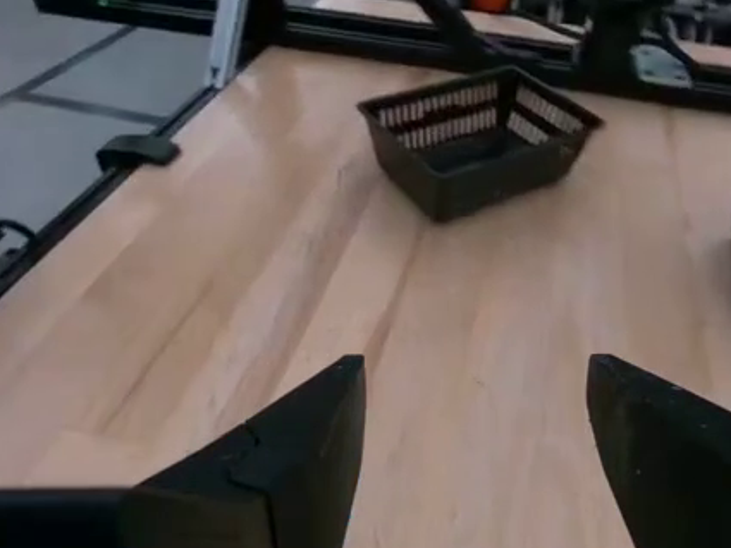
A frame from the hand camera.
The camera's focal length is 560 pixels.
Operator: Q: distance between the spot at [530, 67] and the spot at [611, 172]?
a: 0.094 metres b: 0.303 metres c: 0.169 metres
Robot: c: 0.169 metres
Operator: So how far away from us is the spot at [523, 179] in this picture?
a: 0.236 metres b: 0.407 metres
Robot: b: 0.407 metres
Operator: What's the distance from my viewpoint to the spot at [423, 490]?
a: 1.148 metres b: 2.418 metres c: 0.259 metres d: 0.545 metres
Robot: c: 0.259 metres
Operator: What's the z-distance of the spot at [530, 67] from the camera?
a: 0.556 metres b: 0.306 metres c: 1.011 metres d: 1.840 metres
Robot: a: 0.556 metres
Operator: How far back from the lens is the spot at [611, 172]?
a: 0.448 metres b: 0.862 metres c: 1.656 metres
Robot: a: 0.448 metres
